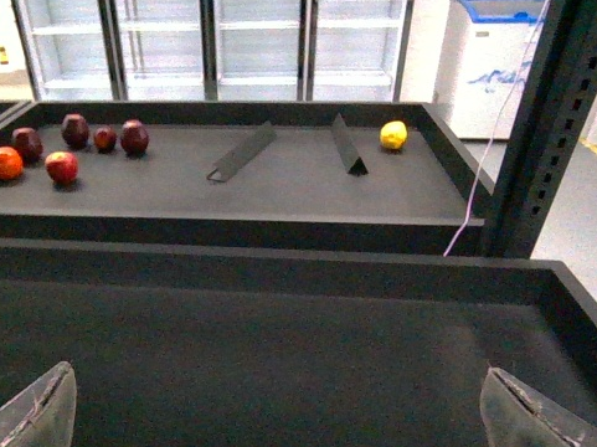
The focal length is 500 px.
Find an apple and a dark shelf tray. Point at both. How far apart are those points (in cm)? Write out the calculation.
Apple: at (61, 162), depth ≈ 107.5 cm
Dark shelf tray: at (279, 410), depth ≈ 59.1 cm
Difference in the image plane ≈ 59.4 cm
Depth difference = 107.5 − 59.1 = 48.4 cm
Total distance = √(difference in the image plane² + depth difference²) = √(59.4² + 48.4²) = 76.6 cm
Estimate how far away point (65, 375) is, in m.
0.093
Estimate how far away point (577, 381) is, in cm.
62.3
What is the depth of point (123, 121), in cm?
141.9
